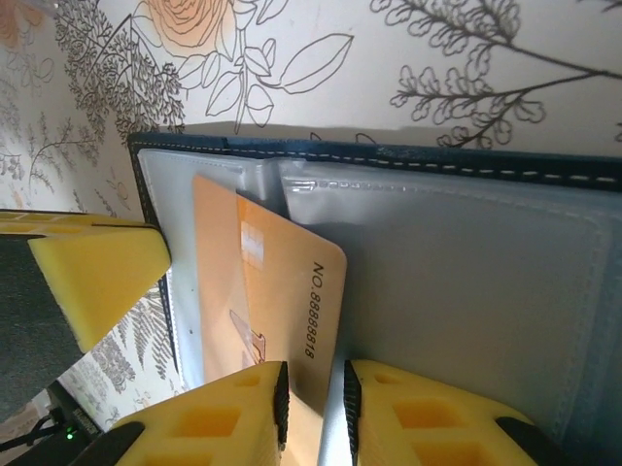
[request] Please determine how far apart the surface at (x=171, y=289) and the surface at (x=118, y=331) are. Give it in cm. Number only.
[reply] 10.0
[request] what depth is the surface at (x=442, y=212) at
Give it in cm. Number only.
[reply] 6.6
[request] Please compute the straight-line distance between the surface at (x=240, y=308) and the surface at (x=194, y=61). Give it in cm. Number only.
[reply] 6.9
[request] Where along the depth axis is the surface at (x=240, y=308), counting from the camera, in cm? Number only.
[reply] 10.8
[request] Quick one: depth of the surface at (x=171, y=289), in cm? Number only.
[reply] 14.5
[request] need distance the surface at (x=442, y=212) to the surface at (x=89, y=78)
Give it in cm. Number only.
[reply] 14.2
[request] How much distance separates the camera from the surface at (x=89, y=78), in cm? Number only.
[reply] 14.2
